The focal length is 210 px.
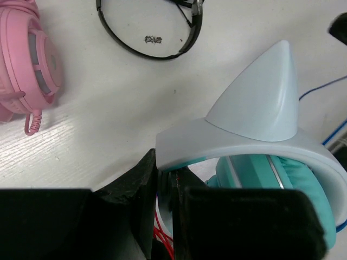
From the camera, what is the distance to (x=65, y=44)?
0.287 m

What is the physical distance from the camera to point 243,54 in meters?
0.404

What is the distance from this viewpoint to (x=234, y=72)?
39.9 cm

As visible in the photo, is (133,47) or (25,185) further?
(133,47)

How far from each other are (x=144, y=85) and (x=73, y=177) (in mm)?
172

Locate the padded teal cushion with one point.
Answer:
(298, 187)

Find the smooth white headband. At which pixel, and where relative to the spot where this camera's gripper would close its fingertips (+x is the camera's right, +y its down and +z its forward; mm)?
(244, 147), offset (38, -10, -54)

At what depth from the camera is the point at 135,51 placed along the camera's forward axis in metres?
0.307

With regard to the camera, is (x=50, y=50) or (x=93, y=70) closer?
(x=50, y=50)

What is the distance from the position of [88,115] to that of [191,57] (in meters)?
0.192

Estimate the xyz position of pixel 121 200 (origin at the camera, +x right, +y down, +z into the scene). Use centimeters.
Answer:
(-1.5, 2.0, 6.3)

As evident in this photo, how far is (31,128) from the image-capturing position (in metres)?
0.221

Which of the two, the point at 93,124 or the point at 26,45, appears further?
the point at 93,124

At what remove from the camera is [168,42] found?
345 mm

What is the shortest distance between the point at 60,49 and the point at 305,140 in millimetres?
306

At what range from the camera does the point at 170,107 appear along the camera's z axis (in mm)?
352

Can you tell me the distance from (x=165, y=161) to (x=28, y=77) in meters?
0.165

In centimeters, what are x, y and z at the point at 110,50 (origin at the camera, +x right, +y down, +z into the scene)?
(-9.2, -12.0, 31.1)

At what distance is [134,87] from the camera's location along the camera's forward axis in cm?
32.7

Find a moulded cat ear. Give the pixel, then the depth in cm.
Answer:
[260, 92], 9.4 cm
